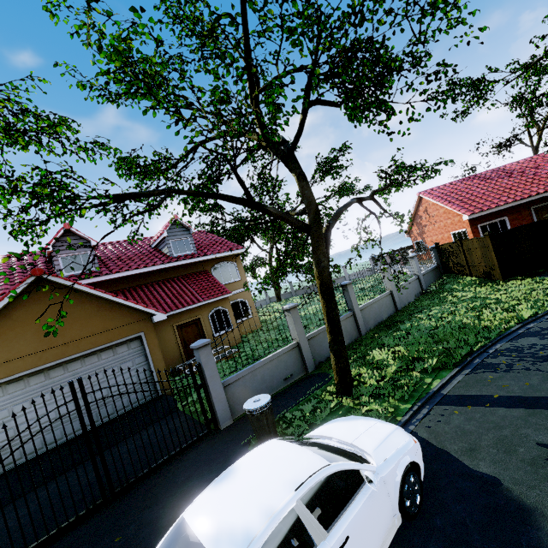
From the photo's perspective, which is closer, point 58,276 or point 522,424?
point 522,424

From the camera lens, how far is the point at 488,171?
23.6 metres

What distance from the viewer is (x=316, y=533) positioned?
9.40 feet

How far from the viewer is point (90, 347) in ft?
31.8

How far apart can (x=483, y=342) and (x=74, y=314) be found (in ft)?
44.3

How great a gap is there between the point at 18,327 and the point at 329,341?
9666 millimetres

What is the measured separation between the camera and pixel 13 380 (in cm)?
843

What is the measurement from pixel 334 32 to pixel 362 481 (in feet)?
31.3

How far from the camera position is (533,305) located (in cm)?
995

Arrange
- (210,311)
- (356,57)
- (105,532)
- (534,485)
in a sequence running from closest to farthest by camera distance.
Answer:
(534,485)
(105,532)
(356,57)
(210,311)

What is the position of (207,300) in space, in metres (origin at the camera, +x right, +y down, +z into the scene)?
(-4.02, 1.63, 16.61)

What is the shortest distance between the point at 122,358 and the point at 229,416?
515 cm

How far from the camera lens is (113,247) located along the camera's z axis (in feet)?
62.4

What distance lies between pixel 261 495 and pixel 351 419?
2506mm

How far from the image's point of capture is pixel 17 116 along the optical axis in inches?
258

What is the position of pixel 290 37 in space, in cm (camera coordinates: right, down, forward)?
(36, -515, 596)

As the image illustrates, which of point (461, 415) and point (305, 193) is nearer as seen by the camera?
point (461, 415)

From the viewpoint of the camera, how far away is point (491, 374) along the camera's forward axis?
6598 millimetres

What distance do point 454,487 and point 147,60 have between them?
837 centimetres

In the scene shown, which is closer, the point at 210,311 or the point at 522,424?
the point at 522,424

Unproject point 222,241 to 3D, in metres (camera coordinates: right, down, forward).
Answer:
(-4.16, -2.58, 22.02)

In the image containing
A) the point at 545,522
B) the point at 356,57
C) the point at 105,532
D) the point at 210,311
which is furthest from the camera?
the point at 210,311

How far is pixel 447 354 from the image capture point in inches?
316
